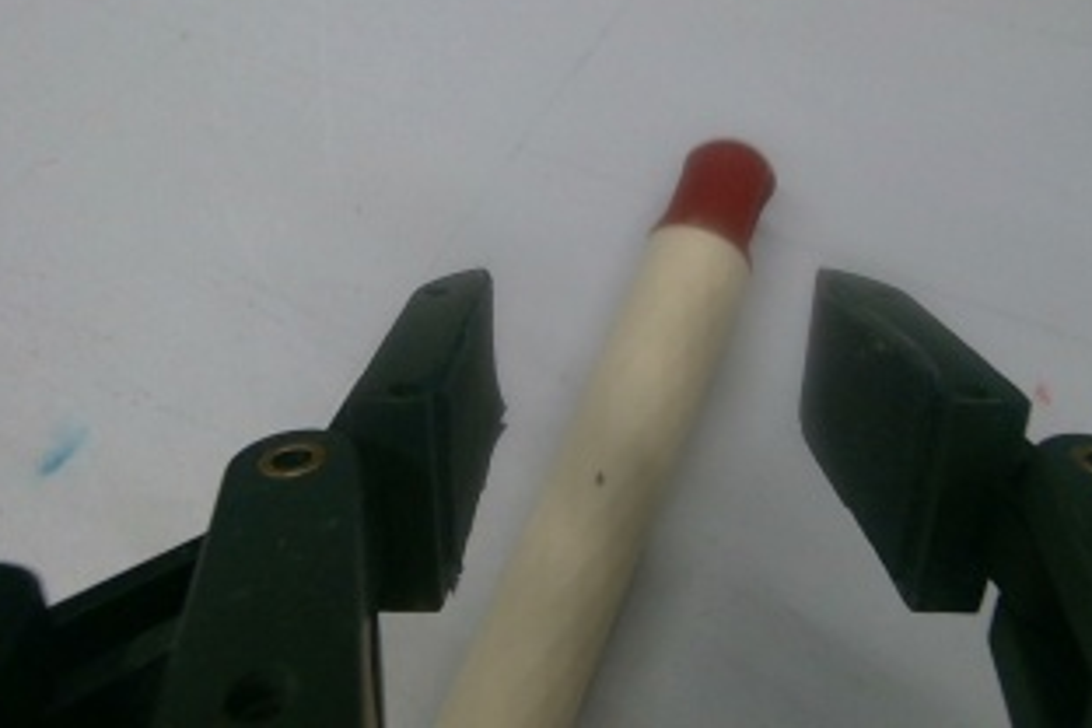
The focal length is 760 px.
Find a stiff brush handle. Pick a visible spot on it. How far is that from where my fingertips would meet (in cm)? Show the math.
Where the fingertips would meet: pixel (650, 352), depth ≈ 11.2 cm
Stiff brush handle: pixel (638, 449), depth ≈ 13.7 cm
Ahead = object depth - fingertip depth = 13.7 - 11.2 = 2.5 cm
Right of the fingertips ≈ 0.0 cm
Down from the fingertips ≈ 1.9 cm
Total distance = √(ahead² + right² + down²) = √(2.5² + 0.0² + 1.9²) = 3.1 cm
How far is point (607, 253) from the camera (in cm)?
18.2
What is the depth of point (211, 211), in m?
0.195
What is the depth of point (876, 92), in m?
0.207
